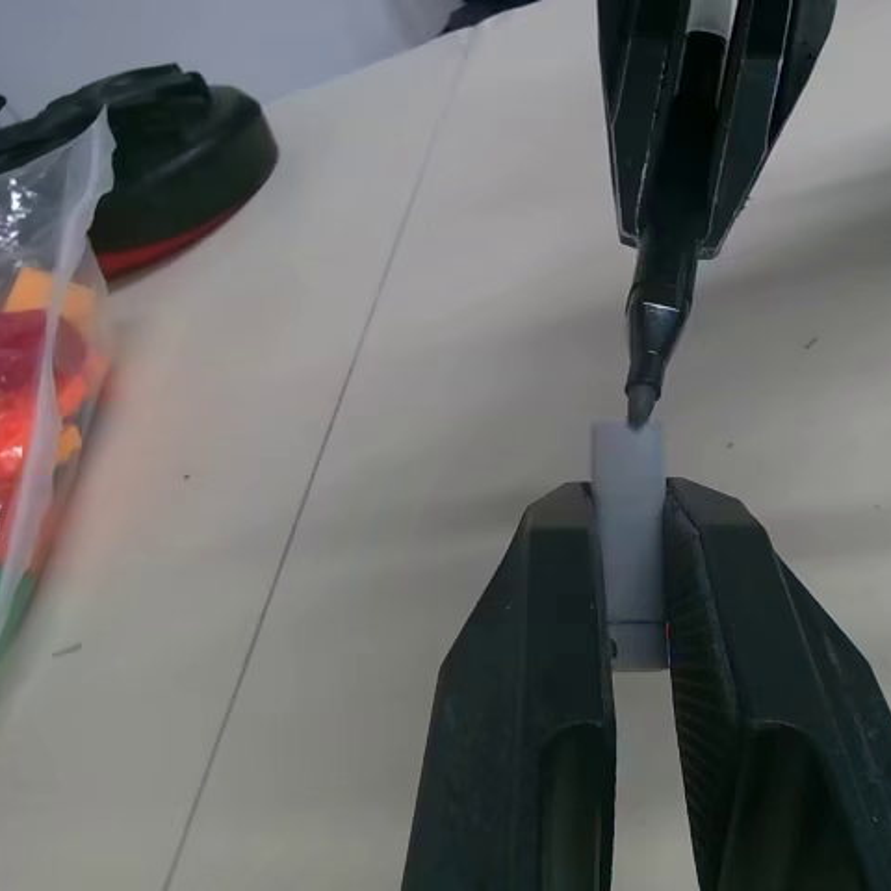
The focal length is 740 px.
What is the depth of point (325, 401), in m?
0.299
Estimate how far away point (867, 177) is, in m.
0.267
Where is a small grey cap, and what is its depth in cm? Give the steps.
Location: (628, 474)
Opposite edges: (627, 425), (630, 670)
Apparent span = √((630 - 627)² + (670 - 425)²) = 245 px
Real span ≈ 3.0 cm
Distance from the camera = focal length × real span / apparent span = 740 × 3.0 / 245 = 9.1 cm
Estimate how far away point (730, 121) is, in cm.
10.9
